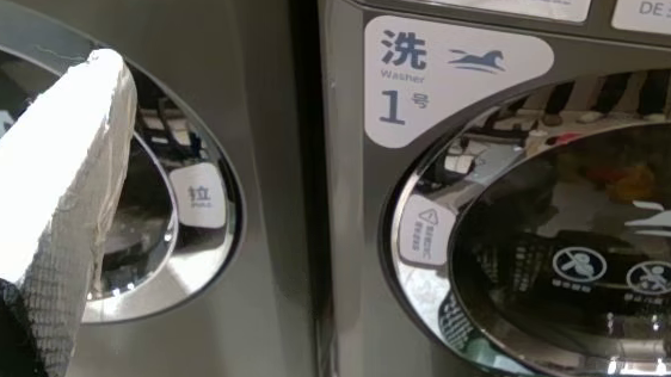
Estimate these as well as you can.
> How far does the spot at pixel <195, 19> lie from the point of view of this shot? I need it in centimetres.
66.3 centimetres
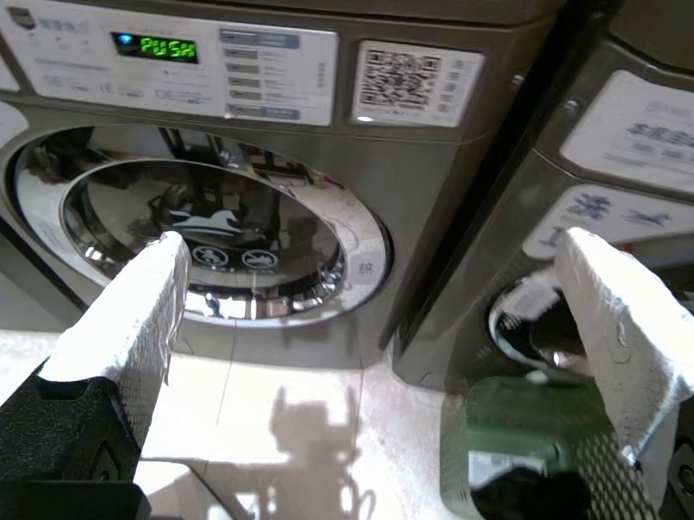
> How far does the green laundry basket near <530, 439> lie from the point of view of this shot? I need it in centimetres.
119.6 centimetres
